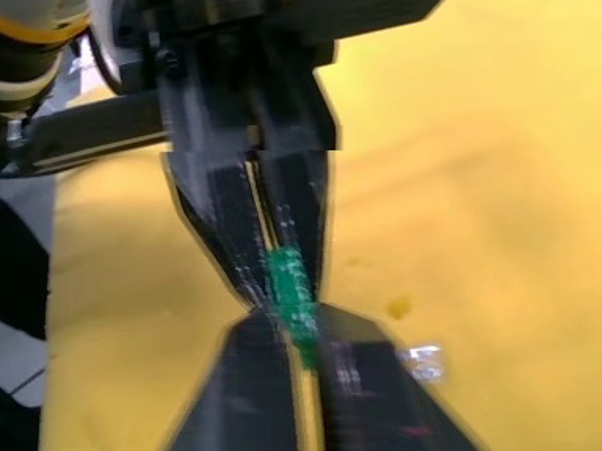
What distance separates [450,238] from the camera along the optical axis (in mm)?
288

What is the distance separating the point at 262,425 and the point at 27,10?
0.738 feet

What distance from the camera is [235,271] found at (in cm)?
10.7

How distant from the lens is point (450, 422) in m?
0.072

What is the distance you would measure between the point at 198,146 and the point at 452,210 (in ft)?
0.640

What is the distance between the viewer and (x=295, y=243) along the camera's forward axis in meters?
0.110

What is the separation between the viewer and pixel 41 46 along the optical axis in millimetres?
256

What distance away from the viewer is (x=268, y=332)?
8.5cm

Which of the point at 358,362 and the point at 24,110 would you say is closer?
the point at 358,362

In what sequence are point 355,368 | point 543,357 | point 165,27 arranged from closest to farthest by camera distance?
point 355,368, point 165,27, point 543,357

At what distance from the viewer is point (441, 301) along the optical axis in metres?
0.268

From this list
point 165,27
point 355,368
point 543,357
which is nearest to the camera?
point 355,368

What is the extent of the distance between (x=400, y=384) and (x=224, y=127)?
7.8 cm

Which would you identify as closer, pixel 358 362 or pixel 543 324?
pixel 358 362

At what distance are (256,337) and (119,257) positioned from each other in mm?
279

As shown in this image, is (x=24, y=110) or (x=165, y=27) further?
(x=24, y=110)

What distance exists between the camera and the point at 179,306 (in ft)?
1.007

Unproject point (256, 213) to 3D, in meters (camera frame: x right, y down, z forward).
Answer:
(-0.009, -0.002, 0.114)

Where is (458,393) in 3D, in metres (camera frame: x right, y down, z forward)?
(0.061, 0.066, 0.238)

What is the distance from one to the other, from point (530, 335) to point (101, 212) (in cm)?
25.7

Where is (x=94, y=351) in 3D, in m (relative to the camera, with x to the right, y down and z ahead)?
(-0.107, 0.065, 0.303)

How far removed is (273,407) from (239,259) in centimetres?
4.3

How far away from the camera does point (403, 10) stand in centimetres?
16.2
